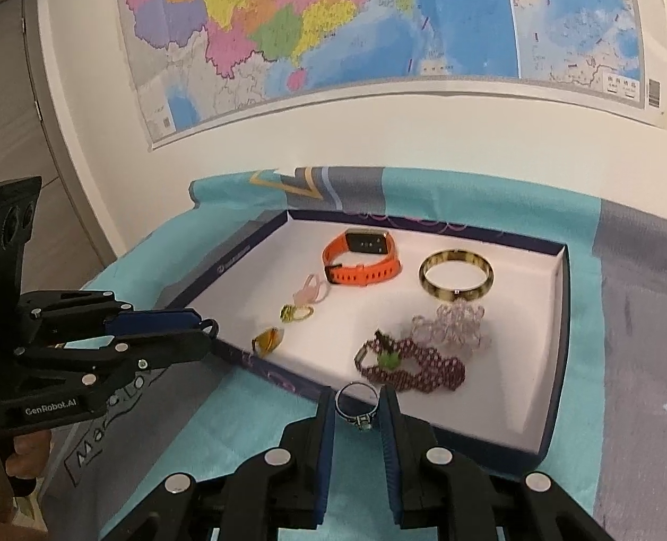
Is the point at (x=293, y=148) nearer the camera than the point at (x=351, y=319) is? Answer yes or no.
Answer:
no
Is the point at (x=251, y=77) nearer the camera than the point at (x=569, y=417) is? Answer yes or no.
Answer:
no
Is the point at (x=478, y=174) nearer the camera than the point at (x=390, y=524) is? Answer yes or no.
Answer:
no
